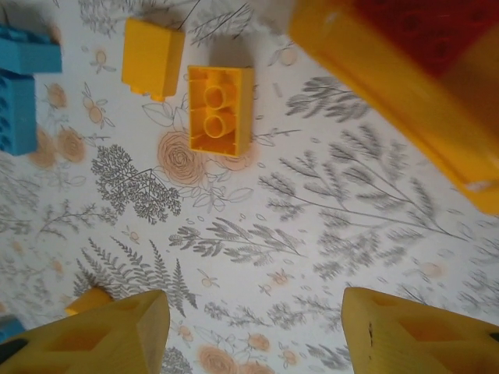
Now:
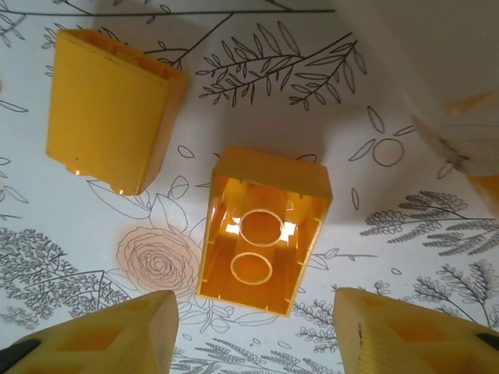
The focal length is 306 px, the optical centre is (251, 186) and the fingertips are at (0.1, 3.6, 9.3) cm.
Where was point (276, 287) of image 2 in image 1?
[229, 137]
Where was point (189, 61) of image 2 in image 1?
[184, 27]
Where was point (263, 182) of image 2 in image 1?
[210, 66]
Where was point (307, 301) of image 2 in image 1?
[267, 174]
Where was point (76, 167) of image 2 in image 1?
[134, 86]
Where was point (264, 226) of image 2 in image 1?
[216, 96]
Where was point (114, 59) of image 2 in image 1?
[147, 24]
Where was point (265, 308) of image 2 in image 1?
[223, 151]
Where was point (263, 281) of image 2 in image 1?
[221, 135]
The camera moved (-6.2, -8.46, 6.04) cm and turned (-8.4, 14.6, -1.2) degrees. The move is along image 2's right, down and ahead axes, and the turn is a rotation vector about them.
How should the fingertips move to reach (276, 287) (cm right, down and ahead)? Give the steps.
Match in image 1: (229, 137)
Lens distortion: small
With the camera's turn undone = (229, 137) rotated by (8.4, -14.6, 1.2) degrees = (146, 84)
Shift in y = 84 - 287 = -203 px
Pixels from centre = 84 - 186 = -102 px
Depth = (focal length * move down - pixels from centre * move ahead) / shift = (306 * (-8.46) - (-102) * 6.04) / (-203) = (-2588.76 - (-616.08)) / (-203) = -1972.68 / (-203) = 9.7 cm
Right of the camera = (x - centre x) * depth / focal length = (276 - 251) * 9.7 / 306 = 0.8 cm
Down from the camera = (y - centre y) * depth / focal length = (287 - 186) * 9.7 / 306 = 3.2 cm
Offset = (right, down, depth) - fingertips = (0.8, 3.2, 9.7) - (0.1, 3.6, 9.3) = (0.7, -0.4, 0.4) cm
If I closed now, would that point be between the fingertips? yes
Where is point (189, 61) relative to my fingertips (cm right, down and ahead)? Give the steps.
Match in image 1: (184, 27)
Lens distortion: small
With the camera's turn undone = (184, 27) rotated by (8.4, -14.6, 1.2) degrees = (88, -58)
Shift in y = -58 - 61 = -119 px
Pixels from centre = -58 - 186 = -244 px
Depth = (focal length * move down - pixels from centre * move ahead) / shift = (306 * (-8.46) - (-244) * 6.04) / (-119) = (-2588.76 - (-1473.76)) / (-119) = -1115 / (-119) = 9.4 cm
Right of the camera = (x - centre x) * depth / focal length = (189 - 251) * 9.4 / 306 = -1.9 cm
Down from the camera = (y - centre y) * depth / focal length = (61 - 186) * 9.4 / 306 = -3.8 cm
Offset = (right, down, depth) - fingertips = (-1.9, -3.8, 9.4) - (0.1, 3.6, 9.3) = (-2.0, -7.4, 0.1) cm
If I closed now, would that point be between the fingertips? no
